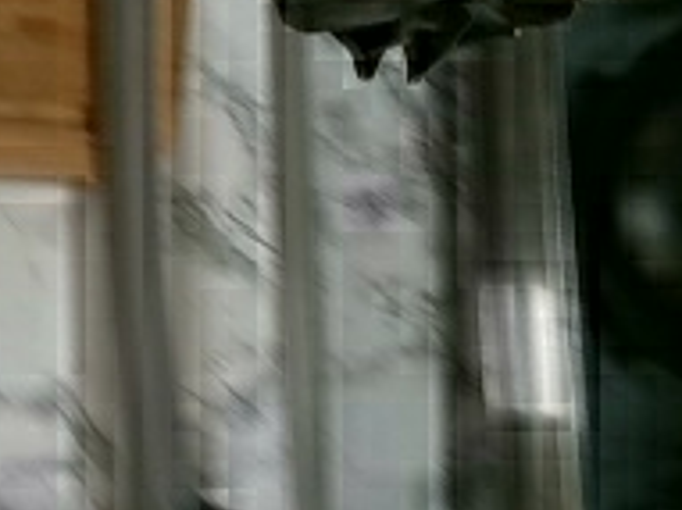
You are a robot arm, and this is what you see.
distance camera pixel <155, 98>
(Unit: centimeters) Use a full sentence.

The estimated depth of pixel <155, 98> from the camera is 32.9 centimeters.

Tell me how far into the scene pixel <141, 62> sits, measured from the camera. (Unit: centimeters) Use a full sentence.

From the viewpoint of this photo, pixel <141, 62> is 32.7 centimeters away.

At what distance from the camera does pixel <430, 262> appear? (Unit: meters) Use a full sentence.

The range from the camera to pixel <430, 262> is 0.465 meters.

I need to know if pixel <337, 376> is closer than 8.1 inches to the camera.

No

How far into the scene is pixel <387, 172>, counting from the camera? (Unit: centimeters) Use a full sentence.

Looking through the camera, pixel <387, 172> is about 45.3 centimeters away.

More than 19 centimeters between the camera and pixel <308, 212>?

Yes

